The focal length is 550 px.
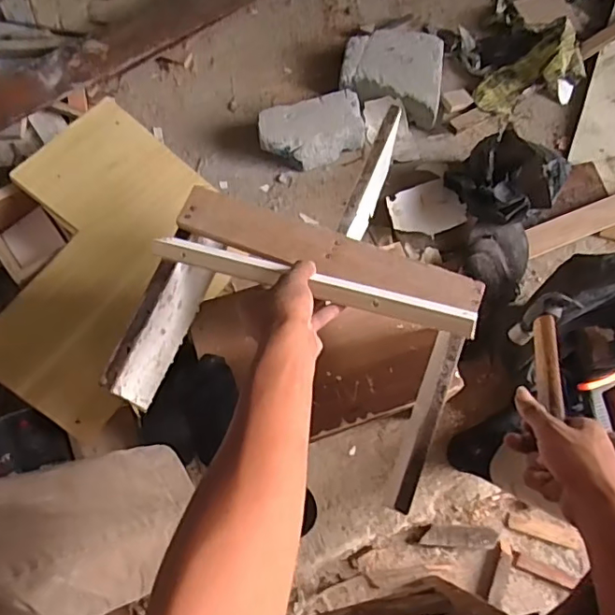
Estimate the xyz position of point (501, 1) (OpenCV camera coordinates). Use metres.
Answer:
(0.443, -0.698, 1.254)

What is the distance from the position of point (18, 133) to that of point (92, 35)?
0.260 m

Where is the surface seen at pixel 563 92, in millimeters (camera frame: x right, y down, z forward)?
(526, -442, 1131)

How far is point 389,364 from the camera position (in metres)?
0.729

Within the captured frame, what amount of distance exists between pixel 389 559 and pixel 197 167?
0.794 metres

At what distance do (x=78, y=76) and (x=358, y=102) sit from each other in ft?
1.840

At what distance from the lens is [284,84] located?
1.146 metres

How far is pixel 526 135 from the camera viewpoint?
1.122 metres

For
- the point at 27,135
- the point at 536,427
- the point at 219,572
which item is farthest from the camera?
the point at 27,135

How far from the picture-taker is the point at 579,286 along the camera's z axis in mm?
799

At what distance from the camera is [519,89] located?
111.6 cm

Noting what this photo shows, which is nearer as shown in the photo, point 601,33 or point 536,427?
point 536,427

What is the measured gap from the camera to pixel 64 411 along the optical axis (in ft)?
2.772

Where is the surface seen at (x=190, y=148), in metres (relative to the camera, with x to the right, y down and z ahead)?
(-0.237, -0.322, 1.111)

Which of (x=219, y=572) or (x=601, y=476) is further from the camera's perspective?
(x=601, y=476)

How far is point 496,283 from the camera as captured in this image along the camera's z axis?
942 mm

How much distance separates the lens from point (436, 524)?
2.863 ft

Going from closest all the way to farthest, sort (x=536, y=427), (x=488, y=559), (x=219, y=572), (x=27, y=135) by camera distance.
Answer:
(x=219, y=572), (x=536, y=427), (x=488, y=559), (x=27, y=135)

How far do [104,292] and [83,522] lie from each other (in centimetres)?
47.6

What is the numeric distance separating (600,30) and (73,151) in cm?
112.3

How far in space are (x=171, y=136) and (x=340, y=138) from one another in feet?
1.145

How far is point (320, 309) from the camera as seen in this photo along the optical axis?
54.5 centimetres

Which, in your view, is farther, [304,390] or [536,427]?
[536,427]
